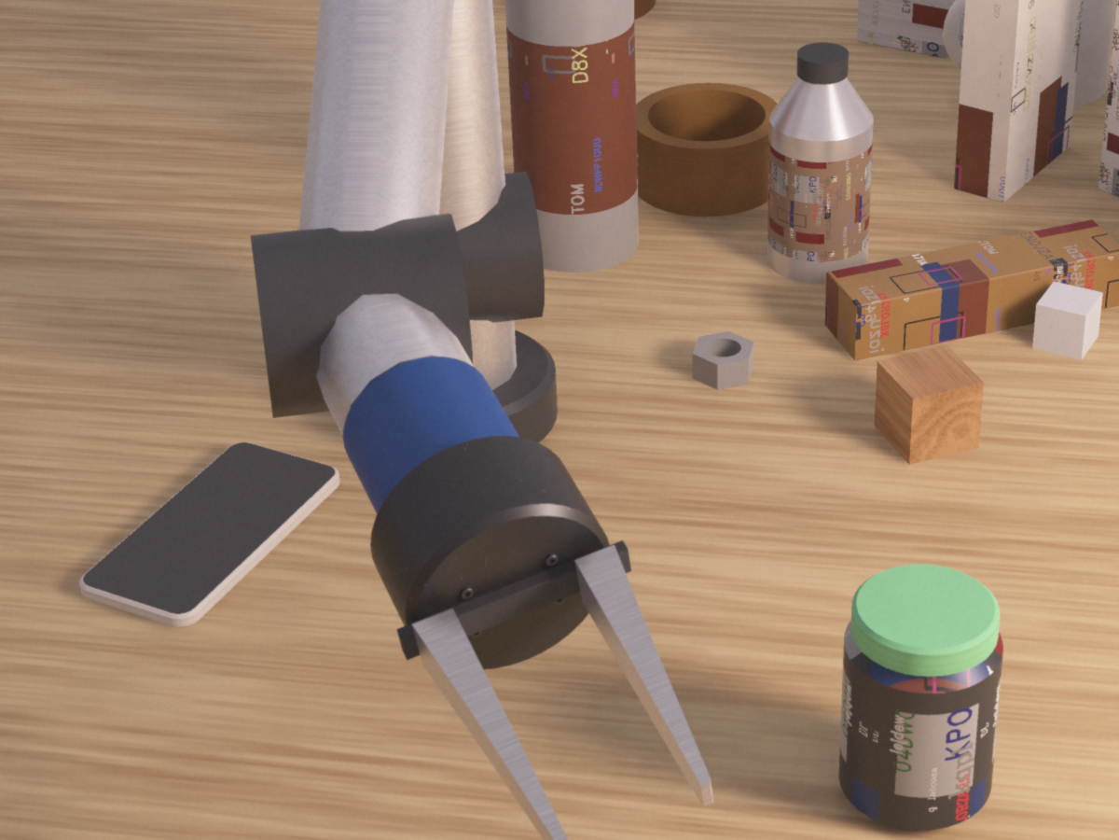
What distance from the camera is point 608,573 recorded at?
2.815ft

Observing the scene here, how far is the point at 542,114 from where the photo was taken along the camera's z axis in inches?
54.25

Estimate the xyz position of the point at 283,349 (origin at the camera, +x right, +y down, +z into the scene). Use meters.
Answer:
(-0.113, -0.029, 0.956)

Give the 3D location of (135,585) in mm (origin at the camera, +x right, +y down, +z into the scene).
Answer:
(-212, 83, 1165)

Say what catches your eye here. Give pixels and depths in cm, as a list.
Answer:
- nut [723,360]: 130.7 cm
- phone [210,534]: 120.0 cm

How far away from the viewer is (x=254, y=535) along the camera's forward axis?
1197 mm

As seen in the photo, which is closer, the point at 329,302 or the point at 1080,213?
the point at 329,302

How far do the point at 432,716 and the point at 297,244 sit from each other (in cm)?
24.5

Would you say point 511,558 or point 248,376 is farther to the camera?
point 248,376

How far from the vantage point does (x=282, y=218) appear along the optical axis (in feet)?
4.935

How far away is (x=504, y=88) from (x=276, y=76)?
16.9cm

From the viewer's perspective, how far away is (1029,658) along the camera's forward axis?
1.105 metres

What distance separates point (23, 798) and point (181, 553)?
0.585 ft

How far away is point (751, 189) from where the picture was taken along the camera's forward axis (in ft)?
4.865

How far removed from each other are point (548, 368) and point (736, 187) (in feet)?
0.864

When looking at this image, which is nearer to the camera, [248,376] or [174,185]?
[248,376]

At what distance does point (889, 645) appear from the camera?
3.142 ft

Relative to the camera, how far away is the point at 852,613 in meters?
0.977
